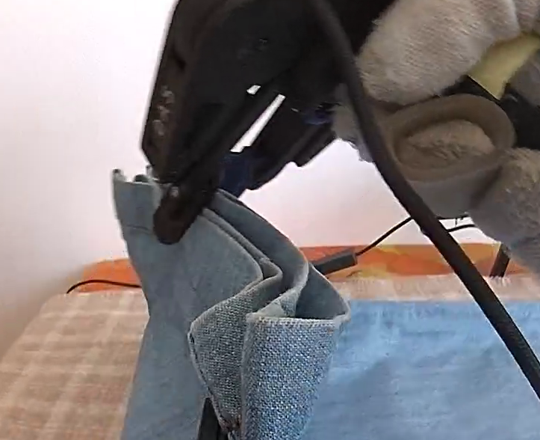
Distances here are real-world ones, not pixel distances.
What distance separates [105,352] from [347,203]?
25.9cm

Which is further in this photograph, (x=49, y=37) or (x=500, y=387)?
(x=49, y=37)

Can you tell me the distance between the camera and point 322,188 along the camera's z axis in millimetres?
437

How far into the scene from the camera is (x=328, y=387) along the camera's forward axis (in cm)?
24.6

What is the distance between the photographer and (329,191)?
0.44 meters

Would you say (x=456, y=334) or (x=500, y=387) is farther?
(x=456, y=334)

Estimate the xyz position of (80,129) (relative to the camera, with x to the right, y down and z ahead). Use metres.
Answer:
(-0.188, -0.096, 0.430)

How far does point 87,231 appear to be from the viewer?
0.47 meters

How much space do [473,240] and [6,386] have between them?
1.424 feet

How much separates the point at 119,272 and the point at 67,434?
0.22 meters

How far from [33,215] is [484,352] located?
1.503 ft

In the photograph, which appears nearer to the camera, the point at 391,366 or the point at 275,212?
the point at 391,366

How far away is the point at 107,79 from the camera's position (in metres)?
0.41

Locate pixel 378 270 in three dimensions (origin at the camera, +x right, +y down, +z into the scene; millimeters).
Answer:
(93, 41, 383)

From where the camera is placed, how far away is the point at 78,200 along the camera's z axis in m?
0.46

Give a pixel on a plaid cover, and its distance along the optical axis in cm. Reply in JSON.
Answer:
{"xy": [17, 417], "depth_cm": 24.6}

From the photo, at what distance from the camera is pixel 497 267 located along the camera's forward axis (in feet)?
1.21

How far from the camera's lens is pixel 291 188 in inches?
17.26
